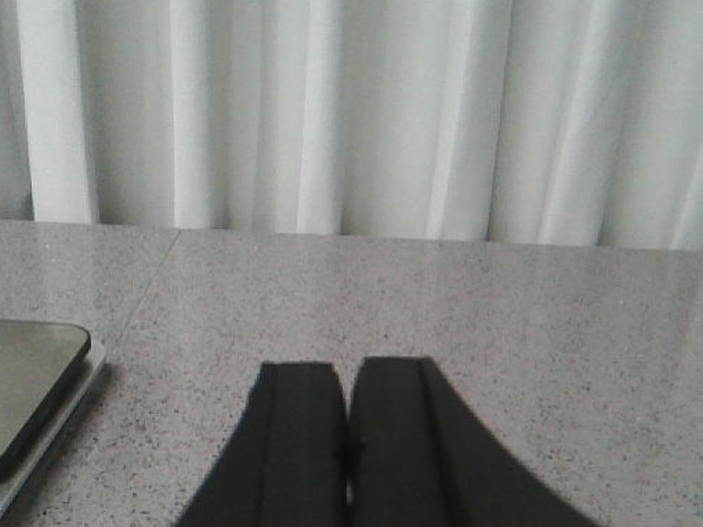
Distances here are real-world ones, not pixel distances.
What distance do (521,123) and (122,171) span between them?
0.419m

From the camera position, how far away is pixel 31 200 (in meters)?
0.736

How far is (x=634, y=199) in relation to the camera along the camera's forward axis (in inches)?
29.17

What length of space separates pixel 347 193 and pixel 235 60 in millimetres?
182

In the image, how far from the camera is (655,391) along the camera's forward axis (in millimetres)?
488

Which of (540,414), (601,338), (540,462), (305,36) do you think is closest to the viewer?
(540,462)

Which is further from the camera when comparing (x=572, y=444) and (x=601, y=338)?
(x=601, y=338)

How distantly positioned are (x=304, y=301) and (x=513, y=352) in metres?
0.174

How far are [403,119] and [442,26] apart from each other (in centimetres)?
9.8

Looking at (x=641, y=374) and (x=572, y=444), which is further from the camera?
(x=641, y=374)

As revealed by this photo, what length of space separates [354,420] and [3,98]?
2.338 feet

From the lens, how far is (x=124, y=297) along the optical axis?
22.14 inches

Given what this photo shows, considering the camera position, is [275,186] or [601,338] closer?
[601,338]

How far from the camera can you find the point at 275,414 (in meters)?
0.094

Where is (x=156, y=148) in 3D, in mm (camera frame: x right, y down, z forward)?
(-203, -120, 699)

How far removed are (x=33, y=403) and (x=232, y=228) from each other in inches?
15.11

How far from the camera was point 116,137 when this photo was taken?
0.691m

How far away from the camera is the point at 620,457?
42.1 cm

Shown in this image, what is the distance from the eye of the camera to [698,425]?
45.5 cm

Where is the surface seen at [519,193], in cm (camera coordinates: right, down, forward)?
(18.0, -7.5, 73.2)

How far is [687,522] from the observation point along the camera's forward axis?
375 mm

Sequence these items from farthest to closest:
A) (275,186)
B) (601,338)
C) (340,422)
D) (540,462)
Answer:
(275,186)
(601,338)
(540,462)
(340,422)

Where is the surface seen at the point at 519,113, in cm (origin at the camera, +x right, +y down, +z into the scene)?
(17.3, -15.4, 69.9)
